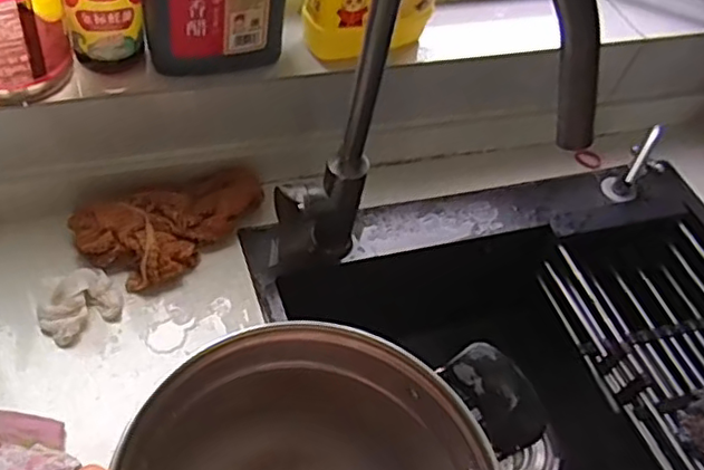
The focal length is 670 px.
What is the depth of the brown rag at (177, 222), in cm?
73.0
